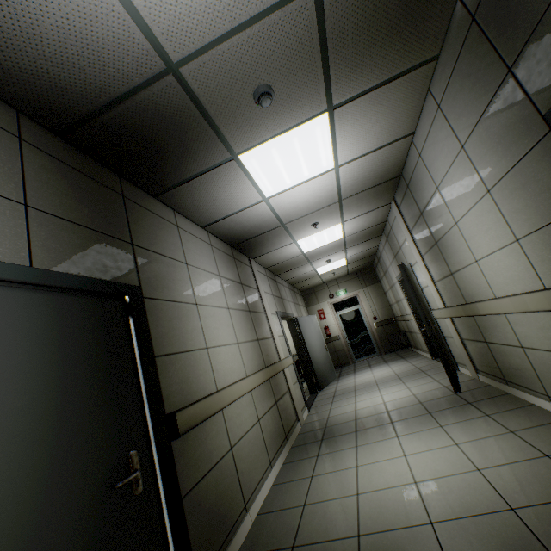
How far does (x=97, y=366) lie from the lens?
64.8 inches

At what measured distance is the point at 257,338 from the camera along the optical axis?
4.46 meters

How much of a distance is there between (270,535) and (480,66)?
396cm

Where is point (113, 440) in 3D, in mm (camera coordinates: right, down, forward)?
(-924, 939, 1569)

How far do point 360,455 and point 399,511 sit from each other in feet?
3.64

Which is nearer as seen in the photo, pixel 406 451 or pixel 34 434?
pixel 34 434

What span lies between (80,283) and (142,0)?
5.29ft

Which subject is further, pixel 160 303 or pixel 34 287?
pixel 160 303

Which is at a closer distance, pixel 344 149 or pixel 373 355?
pixel 344 149

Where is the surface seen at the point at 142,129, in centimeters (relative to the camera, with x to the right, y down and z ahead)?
(-104, -114, 216)

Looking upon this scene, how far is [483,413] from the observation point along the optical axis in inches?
124

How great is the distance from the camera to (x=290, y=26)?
179cm

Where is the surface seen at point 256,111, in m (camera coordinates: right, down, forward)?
(-0.16, -1.39, 2.33)

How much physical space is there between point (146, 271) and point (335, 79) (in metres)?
2.27

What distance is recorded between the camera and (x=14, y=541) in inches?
41.6

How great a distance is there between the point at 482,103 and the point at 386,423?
147 inches

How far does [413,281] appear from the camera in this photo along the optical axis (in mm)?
5020

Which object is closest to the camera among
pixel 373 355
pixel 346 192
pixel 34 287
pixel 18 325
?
pixel 18 325

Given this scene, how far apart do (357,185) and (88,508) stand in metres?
4.33

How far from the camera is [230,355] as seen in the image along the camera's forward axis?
131 inches

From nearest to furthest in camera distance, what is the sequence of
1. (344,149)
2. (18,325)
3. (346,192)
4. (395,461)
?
(18,325), (395,461), (344,149), (346,192)

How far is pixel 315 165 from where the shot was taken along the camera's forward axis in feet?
10.9

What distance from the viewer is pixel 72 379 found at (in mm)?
1481
